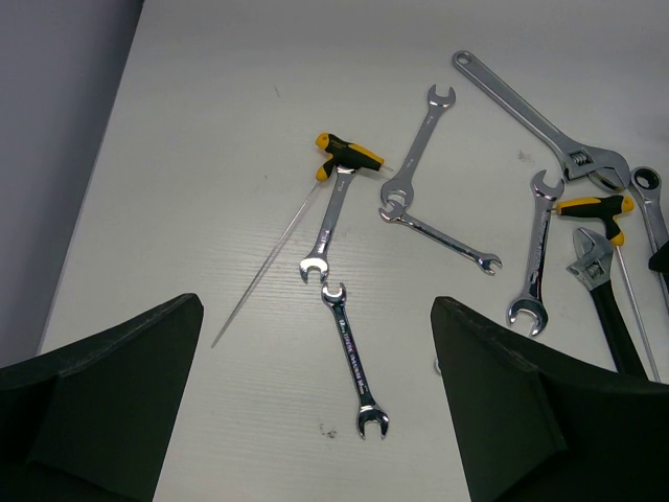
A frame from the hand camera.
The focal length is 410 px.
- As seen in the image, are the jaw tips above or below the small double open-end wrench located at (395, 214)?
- The jaw tips appear below the small double open-end wrench located at (395, 214) in the image.
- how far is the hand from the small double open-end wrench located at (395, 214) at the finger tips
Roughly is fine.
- 0.29 m, roughly.
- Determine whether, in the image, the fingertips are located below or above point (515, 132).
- The fingertips appear below point (515, 132) in the image.
